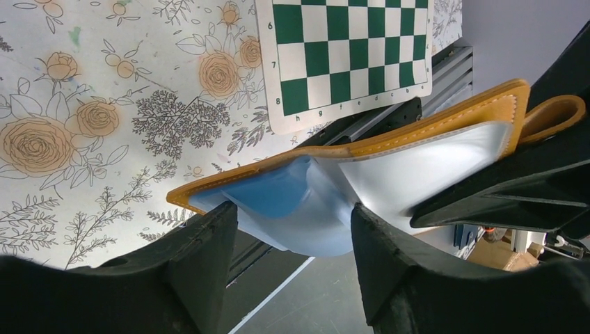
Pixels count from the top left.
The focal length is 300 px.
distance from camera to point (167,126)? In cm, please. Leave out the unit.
25.6
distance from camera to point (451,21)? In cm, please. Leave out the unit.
52.0
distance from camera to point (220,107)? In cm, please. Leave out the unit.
28.3
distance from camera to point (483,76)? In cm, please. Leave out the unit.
60.8
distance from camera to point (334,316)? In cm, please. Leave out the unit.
48.2
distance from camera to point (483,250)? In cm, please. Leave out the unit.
289.2
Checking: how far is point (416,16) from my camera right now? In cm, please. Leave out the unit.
44.8
